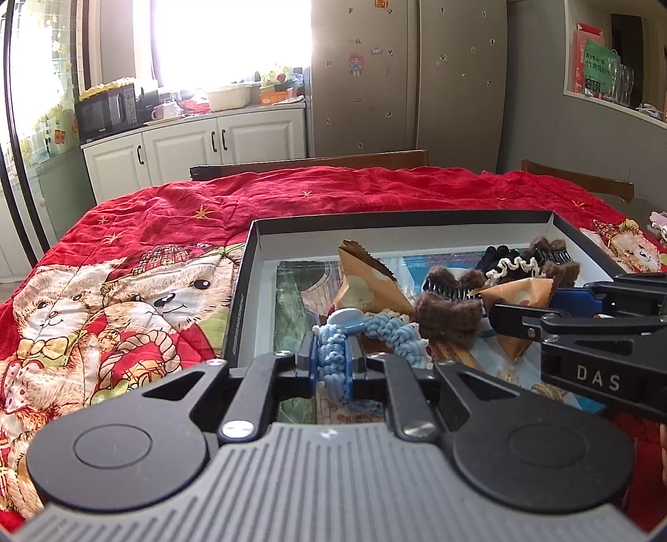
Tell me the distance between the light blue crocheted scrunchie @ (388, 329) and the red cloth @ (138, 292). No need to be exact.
9 inches
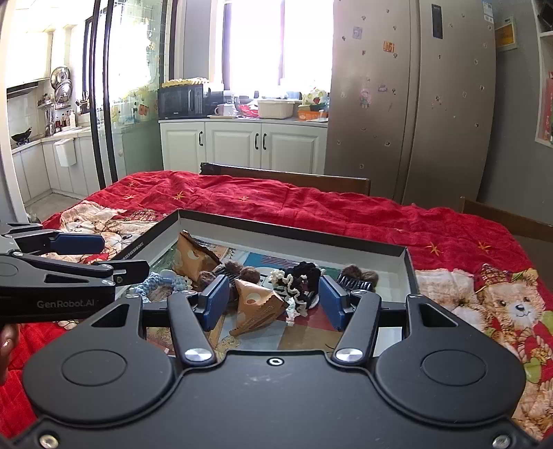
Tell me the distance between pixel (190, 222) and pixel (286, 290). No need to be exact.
8 inches
